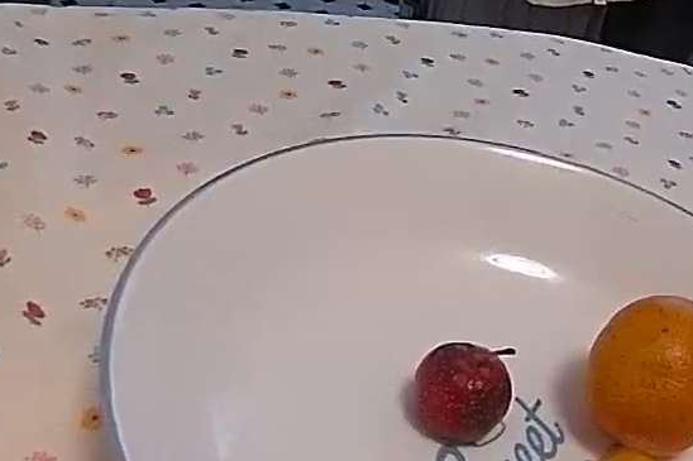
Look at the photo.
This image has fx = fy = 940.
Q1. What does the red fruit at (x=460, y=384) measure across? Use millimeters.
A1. 25 millimeters

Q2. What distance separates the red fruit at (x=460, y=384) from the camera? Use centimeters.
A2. 23.8 centimeters

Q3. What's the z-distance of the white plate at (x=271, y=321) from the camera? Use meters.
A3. 0.248 meters

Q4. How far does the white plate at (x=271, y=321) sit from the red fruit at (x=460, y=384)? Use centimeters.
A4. 5.3 centimeters

